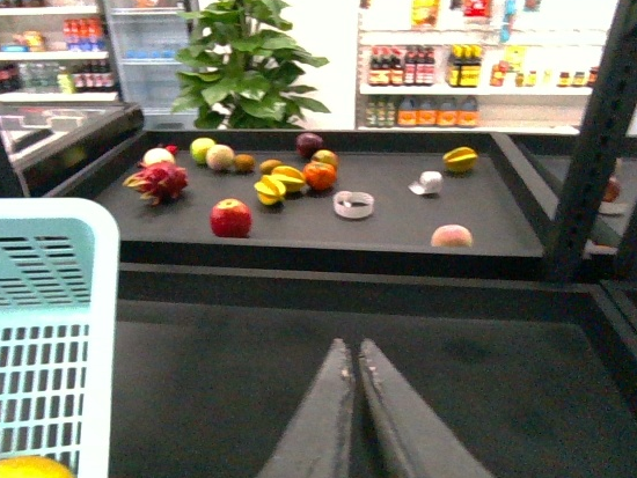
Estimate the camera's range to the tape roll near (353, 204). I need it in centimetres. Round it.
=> 116 centimetres
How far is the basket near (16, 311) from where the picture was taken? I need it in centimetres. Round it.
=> 49 centimetres
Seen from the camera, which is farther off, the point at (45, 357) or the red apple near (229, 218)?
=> The red apple near (229, 218)
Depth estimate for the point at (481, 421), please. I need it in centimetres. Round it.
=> 62 centimetres
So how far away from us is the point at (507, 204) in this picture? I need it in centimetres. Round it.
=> 117 centimetres
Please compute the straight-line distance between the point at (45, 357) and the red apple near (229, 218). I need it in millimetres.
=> 560 millimetres
